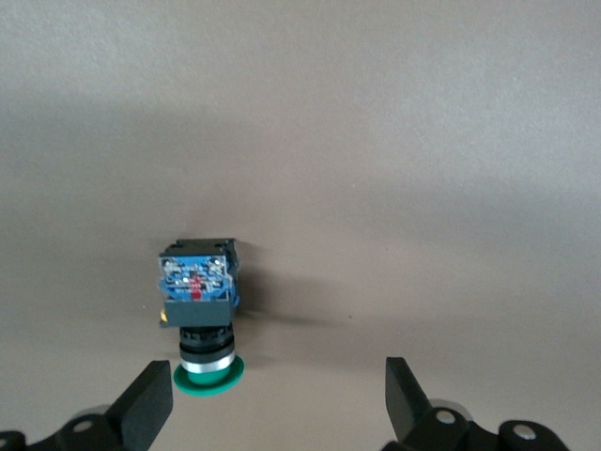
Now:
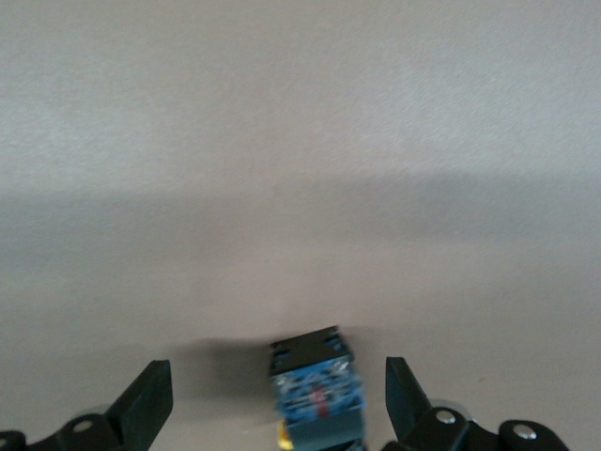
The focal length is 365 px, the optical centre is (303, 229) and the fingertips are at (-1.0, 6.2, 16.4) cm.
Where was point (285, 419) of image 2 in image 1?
[164, 295]
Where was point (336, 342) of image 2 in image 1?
[223, 246]
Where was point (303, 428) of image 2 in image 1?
[178, 306]
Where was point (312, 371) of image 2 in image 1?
[194, 262]
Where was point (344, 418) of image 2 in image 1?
[213, 306]
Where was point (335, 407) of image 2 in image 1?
[207, 295]
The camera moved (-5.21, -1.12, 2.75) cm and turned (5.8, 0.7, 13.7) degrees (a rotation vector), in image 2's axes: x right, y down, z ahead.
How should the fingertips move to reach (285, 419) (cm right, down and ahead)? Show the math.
Match in image 1: (164, 295)
Lens distortion: small
With the camera's turn undone = (164, 295) rotated by (-5.8, -0.7, -13.7) degrees = (180, 367)
Disparity in x = 180 − 285 = -105 px
Pixels from centre = 180 − 303 = -123 px
Depth = (focal length × move right − pixels from centre × move ahead) / disparity = (365 × (-5.21) − (-123) × 2.75) / (-105) = (-1901.65 − (-338.25)) / (-105) = -1563.4 / (-105) = 14.9 cm
Right of the camera = (x − centre x) × depth / focal length = (285 − 303) × 14.9 / 365 = -0.7 cm
Down from the camera = (y − centre y) × depth / focal length = (419 − 229) × 14.9 / 365 = 7.8 cm
Offset = (right, down, depth) − fingertips = (-0.7, 7.8, 14.9) − (-1.0, 6.2, 16.4) = (0.3, 1.6, -1.5) cm
Is that point where the fingertips would close? maybe
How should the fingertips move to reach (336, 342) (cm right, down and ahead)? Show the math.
Match in image 1: (223, 246)
Lens distortion: small
With the camera's turn undone = (223, 246) rotated by (-5.8, -0.7, -13.7) degrees = (228, 302)
Disparity in x = 228 − 336 = -108 px
Pixels from centre = 228 − 303 = -75 px
Depth = (focal length × move right − pixels from centre × move ahead) / disparity = (365 × (-5.21) − (-75) × 2.75) / (-108) = (-1901.65 − (-206.25)) / (-108) = -1695.4 / (-108) = 15.7 cm
Right of the camera = (x − centre x) × depth / focal length = (336 − 303) × 15.7 / 365 = 1.4 cm
Down from the camera = (y − centre y) × depth / focal length = (342 − 229) × 15.7 / 365 = 4.9 cm
Offset = (right, down, depth) − fingertips = (1.4, 4.9, 15.7) − (-1.0, 6.2, 16.4) = (2.4, -1.3, -0.7) cm
Is that point where the fingertips would close? maybe
